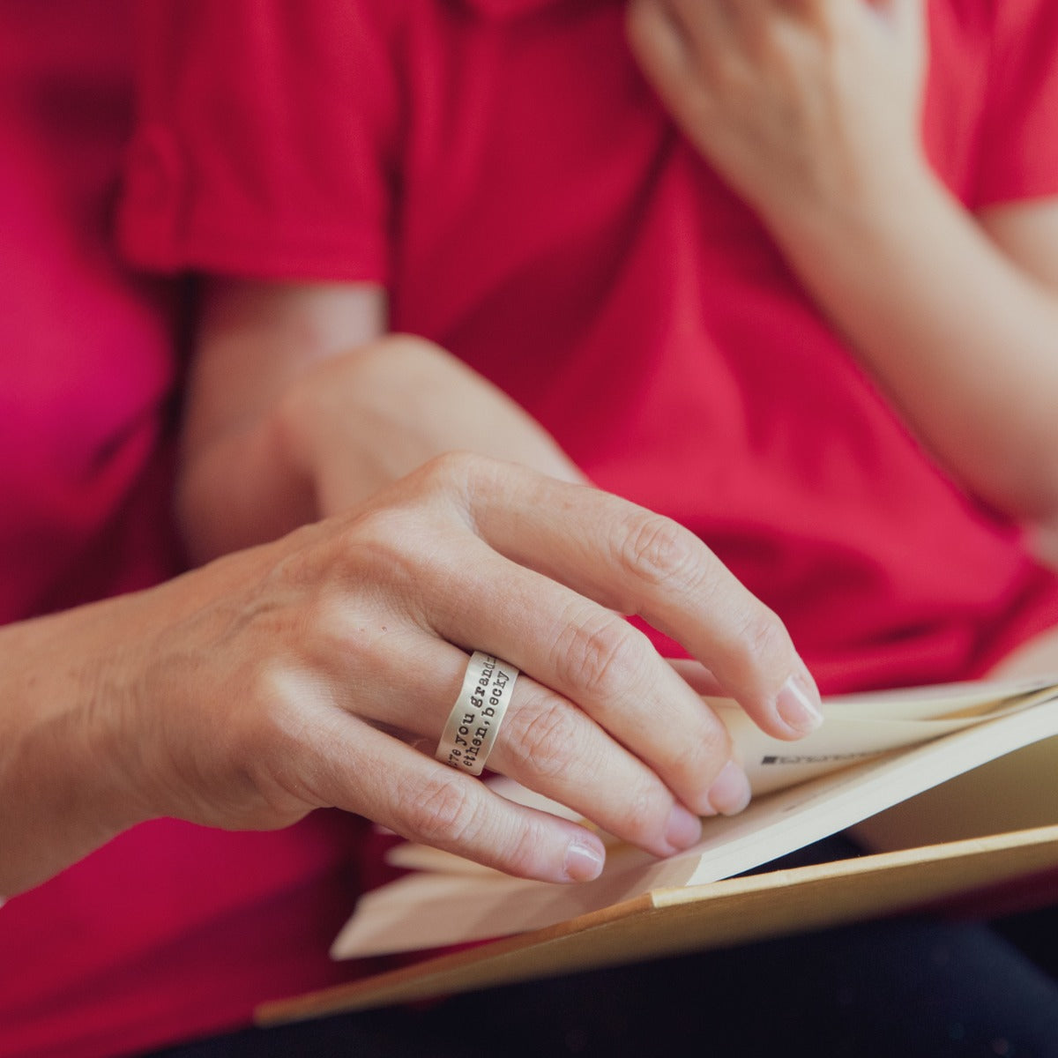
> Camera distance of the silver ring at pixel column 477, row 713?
0.256m
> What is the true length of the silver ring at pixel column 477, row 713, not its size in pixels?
0.020m
